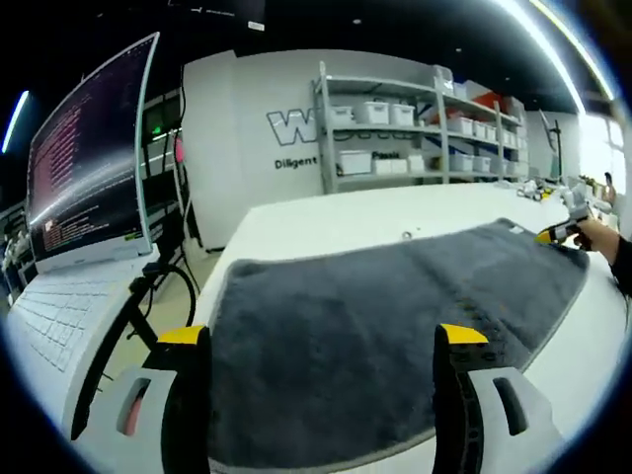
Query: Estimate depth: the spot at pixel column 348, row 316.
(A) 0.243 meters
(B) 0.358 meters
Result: (A)
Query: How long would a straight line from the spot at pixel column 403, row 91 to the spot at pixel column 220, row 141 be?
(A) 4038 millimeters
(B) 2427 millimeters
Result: (B)
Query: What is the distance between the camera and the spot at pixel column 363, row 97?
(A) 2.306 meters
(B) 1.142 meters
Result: (A)
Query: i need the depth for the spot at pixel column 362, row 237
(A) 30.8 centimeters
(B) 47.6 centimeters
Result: (B)
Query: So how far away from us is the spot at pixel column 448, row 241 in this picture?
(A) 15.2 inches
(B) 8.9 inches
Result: (A)
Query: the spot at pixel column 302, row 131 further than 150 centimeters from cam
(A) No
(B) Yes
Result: (B)
